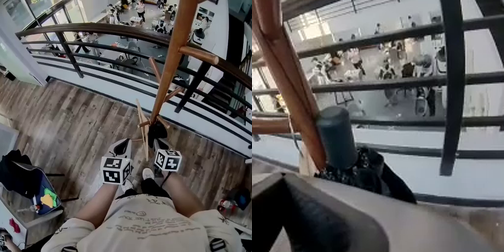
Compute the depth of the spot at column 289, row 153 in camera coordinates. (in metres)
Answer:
1.216 metres.
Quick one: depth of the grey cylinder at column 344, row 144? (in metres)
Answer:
0.194 metres.
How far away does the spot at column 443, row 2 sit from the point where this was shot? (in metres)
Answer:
0.513 metres.
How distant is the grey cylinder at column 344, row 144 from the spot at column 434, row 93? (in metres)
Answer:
5.090 metres.
